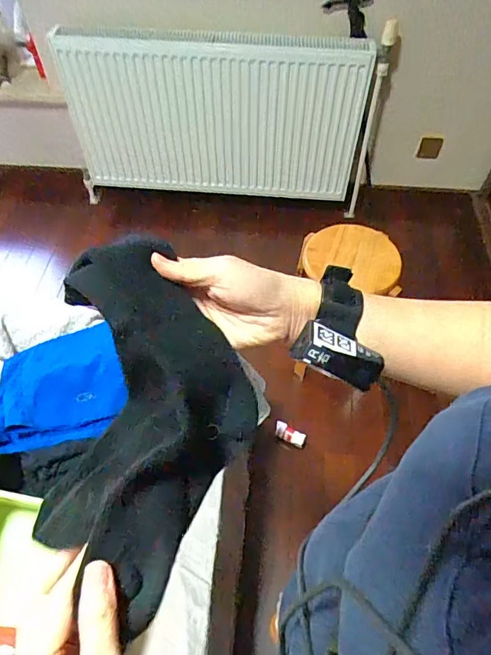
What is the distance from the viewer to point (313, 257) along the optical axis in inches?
50.11

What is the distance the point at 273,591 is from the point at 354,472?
15.94 inches

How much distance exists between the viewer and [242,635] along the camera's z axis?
1.15 meters

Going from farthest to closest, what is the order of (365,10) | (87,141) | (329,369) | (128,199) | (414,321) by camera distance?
(128,199), (87,141), (365,10), (414,321), (329,369)

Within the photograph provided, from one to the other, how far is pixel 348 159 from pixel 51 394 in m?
1.44

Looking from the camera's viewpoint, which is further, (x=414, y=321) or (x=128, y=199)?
(x=128, y=199)

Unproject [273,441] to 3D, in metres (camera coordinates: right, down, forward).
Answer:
(0.085, 0.345, 1.393)

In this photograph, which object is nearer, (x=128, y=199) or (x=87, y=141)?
(x=87, y=141)

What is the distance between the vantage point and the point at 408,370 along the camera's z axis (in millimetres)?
387

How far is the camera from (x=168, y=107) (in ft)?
5.00

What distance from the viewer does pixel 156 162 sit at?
1.71m

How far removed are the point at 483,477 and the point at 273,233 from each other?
72.38 inches

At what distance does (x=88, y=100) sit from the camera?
1.49 m

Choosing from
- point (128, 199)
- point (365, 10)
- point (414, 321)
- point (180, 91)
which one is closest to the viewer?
point (414, 321)

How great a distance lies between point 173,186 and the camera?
70.17 inches

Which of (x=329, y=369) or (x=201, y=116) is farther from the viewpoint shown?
(x=201, y=116)

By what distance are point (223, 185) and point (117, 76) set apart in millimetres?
516

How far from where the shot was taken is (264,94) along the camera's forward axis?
1.47 metres

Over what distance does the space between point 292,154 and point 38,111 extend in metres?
0.88

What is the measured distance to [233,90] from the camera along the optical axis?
1456 mm

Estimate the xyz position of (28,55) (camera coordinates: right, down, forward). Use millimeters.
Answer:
(-743, -929, 1581)

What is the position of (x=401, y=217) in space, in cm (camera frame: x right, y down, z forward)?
(64.2, -45.2, 190.3)

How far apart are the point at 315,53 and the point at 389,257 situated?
61.0cm
